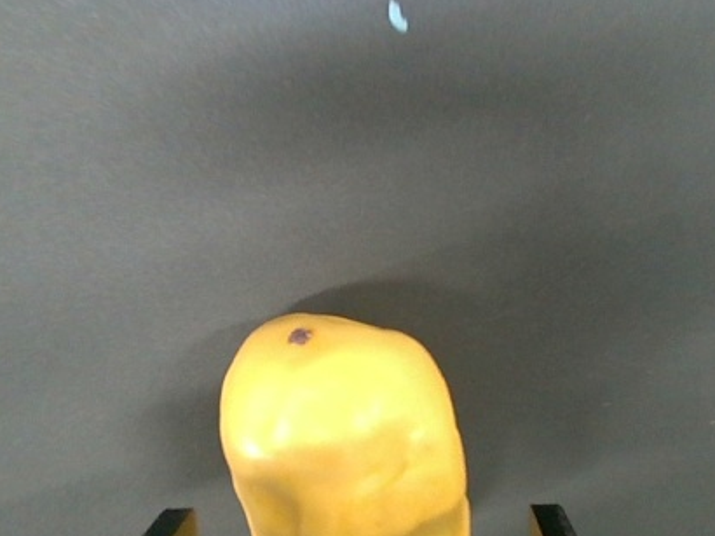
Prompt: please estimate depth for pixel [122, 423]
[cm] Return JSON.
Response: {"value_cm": 19.7}

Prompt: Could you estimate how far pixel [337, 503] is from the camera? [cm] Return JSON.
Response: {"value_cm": 14.7}

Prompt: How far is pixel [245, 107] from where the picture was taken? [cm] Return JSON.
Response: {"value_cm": 17.0}

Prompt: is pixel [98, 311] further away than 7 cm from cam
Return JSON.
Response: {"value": true}

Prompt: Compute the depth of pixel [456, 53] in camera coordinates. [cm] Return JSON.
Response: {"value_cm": 16.9}

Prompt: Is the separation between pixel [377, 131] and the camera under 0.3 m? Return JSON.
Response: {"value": true}

